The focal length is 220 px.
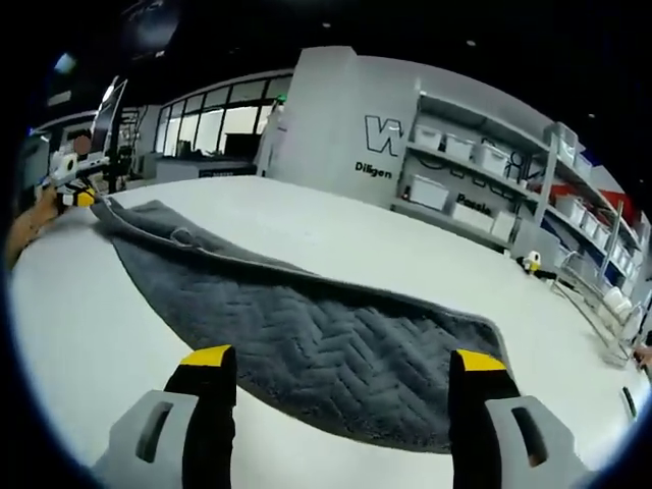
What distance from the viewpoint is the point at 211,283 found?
0.20 meters

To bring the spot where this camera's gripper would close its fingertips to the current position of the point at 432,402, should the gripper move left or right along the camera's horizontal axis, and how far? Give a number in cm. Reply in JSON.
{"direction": "right", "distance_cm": 5.9}

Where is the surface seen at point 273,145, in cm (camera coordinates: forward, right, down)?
(241.3, -82.4, -139.1)

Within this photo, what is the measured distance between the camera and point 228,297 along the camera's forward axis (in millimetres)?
189

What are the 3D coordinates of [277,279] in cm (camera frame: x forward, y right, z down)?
(22.6, -6.6, 2.7)

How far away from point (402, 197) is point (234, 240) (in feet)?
6.76

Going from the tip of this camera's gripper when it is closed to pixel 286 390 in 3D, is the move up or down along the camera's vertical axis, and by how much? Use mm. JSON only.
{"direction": "down", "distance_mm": 36}

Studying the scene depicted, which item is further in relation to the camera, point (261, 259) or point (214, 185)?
point (214, 185)

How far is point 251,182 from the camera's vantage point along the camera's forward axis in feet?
2.88

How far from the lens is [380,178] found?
2476 millimetres

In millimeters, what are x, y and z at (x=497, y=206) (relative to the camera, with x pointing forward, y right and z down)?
(2040, 1917, -580)

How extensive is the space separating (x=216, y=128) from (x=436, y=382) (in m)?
5.18

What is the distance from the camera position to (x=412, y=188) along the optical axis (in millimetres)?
2026

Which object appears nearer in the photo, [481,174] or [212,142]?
[481,174]

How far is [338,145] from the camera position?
246.5cm

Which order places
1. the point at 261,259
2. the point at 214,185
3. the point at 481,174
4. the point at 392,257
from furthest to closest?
the point at 481,174, the point at 214,185, the point at 392,257, the point at 261,259

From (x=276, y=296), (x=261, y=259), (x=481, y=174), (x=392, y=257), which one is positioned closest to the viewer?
(x=276, y=296)

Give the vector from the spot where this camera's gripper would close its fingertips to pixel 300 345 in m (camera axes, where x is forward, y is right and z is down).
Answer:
(0.029, -0.041, 0.016)

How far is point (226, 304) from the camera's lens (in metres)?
0.18

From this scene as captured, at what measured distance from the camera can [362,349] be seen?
167 millimetres

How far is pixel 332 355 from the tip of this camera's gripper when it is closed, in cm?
4.0

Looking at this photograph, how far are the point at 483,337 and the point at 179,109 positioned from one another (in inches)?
274.08

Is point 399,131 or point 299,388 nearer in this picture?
point 299,388

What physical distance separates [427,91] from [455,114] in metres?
0.59

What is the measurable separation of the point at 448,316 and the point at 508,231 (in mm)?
2278

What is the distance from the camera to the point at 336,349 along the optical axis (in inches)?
6.36

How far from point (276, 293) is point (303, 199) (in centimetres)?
57.1
